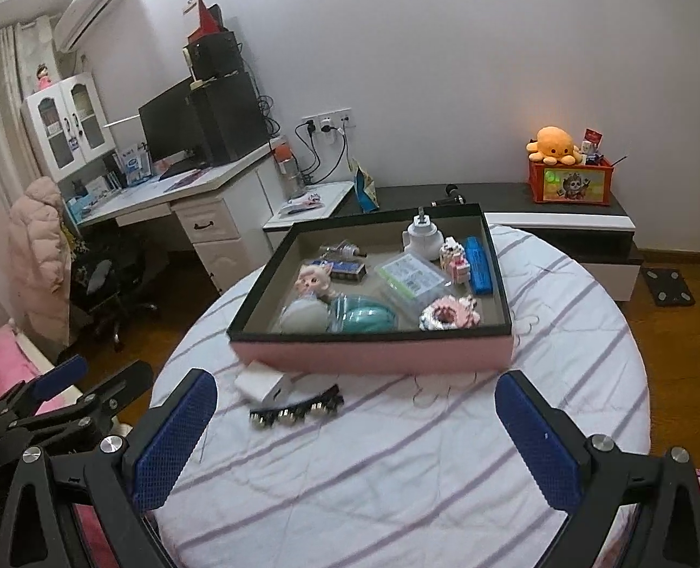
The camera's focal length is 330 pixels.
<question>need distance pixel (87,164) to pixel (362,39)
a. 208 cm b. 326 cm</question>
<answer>a</answer>
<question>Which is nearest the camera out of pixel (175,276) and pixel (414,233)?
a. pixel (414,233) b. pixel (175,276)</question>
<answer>a</answer>
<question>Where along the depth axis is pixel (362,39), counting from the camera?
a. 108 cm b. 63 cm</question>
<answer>a</answer>
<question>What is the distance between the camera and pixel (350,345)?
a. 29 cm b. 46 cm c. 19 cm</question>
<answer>a</answer>
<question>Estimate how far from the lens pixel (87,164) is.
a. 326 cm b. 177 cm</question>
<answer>b</answer>
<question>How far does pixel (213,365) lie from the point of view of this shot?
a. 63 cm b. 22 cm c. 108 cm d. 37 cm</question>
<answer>d</answer>
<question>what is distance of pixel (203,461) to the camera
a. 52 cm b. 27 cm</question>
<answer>b</answer>
